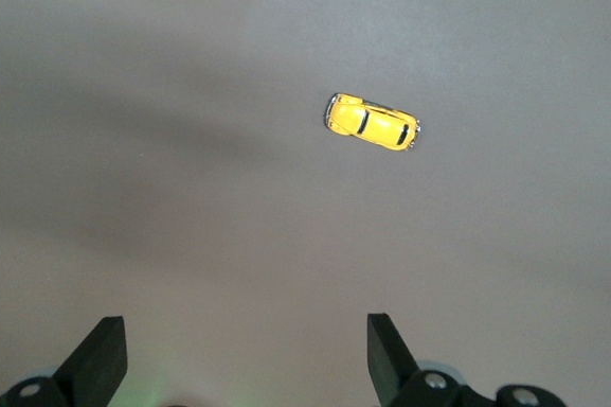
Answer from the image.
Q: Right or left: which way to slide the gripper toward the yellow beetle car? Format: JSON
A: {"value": "right"}
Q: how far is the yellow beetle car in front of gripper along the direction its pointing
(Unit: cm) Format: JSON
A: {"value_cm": 31.3}
